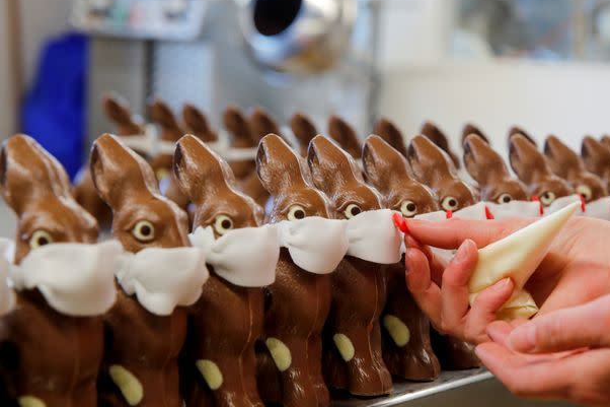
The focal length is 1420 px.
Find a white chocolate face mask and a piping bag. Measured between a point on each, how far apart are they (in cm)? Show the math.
White chocolate face mask: pixel (71, 276), depth ~ 78.4 cm
Piping bag: pixel (518, 262), depth ~ 92.8 cm
Offset across the image ~ 25.9 cm
Depth offset = 92.8 - 78.4 = 14.4 cm
Distance = sqrt(offset across the image**2 + depth offset**2) = sqrt(25.9**2 + 14.4**2) = 29.6 cm
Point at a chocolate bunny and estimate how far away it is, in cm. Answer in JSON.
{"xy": [130, 320], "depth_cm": 83.8}
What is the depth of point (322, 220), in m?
0.90
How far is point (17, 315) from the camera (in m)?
0.80
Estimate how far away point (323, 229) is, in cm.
90.1
